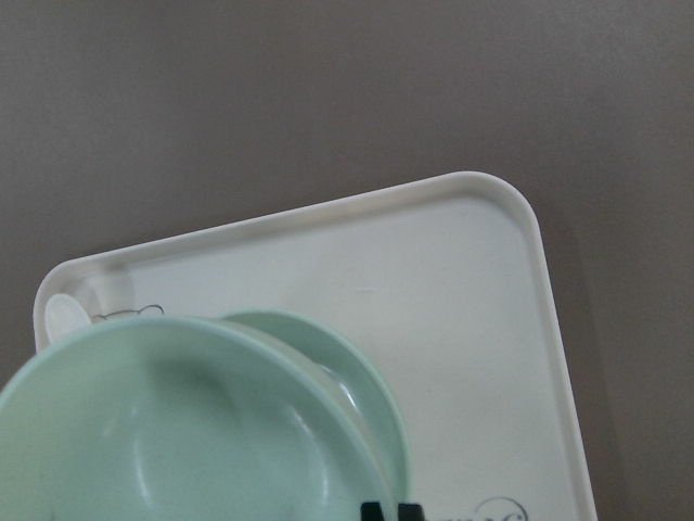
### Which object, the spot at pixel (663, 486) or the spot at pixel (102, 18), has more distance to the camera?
The spot at pixel (102, 18)

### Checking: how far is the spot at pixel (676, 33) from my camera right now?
About 9.1 inches

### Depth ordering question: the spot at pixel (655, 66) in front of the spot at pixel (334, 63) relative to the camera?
Yes

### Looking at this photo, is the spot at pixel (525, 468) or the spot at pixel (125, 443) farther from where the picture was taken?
The spot at pixel (525, 468)

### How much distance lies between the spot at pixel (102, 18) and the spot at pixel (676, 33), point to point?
About 13.2 inches

